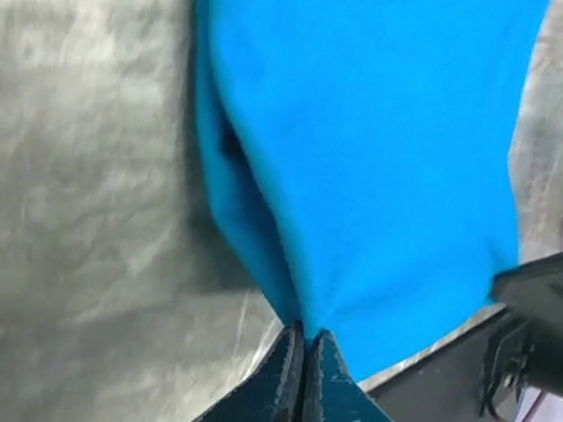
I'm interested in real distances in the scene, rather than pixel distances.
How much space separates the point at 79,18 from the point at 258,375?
3.70 inches

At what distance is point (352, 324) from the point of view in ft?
0.792

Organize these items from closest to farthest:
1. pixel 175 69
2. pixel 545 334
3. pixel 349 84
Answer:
1. pixel 175 69
2. pixel 349 84
3. pixel 545 334

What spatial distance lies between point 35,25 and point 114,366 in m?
0.092

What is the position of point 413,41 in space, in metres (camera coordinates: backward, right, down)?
(-0.256, 0.057, -0.072)

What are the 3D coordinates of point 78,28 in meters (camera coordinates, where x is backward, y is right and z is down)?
(-0.147, -0.047, -0.042)

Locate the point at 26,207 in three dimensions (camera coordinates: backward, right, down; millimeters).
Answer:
(-144, -59, -1)

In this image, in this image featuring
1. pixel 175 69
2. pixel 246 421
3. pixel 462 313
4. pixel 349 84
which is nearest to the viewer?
pixel 246 421

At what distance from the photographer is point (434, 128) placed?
28.0cm

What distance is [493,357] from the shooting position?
44.1 cm

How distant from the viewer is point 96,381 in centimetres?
16.9

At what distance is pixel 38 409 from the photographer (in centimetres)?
15.6

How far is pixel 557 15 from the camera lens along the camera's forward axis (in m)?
0.411

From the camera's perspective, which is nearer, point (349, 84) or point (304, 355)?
point (304, 355)

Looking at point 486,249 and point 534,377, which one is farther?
point 534,377

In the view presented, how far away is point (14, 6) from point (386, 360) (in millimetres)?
200

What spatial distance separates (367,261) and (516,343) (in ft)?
0.986

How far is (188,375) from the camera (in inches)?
7.78

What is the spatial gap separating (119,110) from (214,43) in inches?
1.31

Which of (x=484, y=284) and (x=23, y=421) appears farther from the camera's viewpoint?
(x=484, y=284)

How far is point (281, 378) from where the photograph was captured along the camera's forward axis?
104 millimetres

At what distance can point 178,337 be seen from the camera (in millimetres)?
190

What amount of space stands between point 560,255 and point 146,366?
0.248 metres
